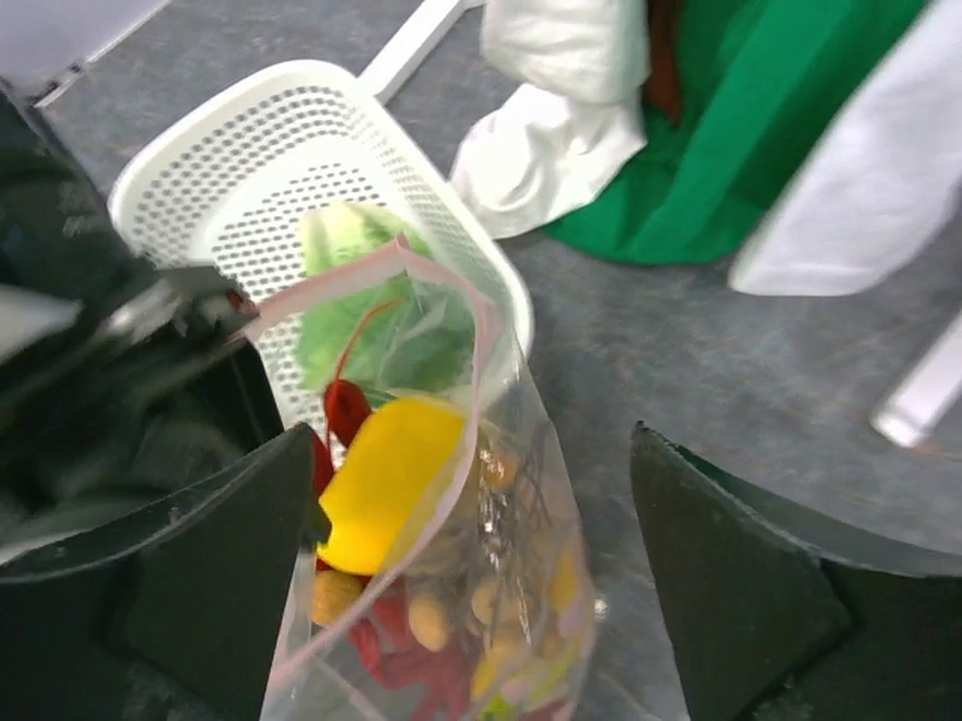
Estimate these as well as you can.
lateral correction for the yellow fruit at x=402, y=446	Left
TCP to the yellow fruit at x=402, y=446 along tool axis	7.7 centimetres
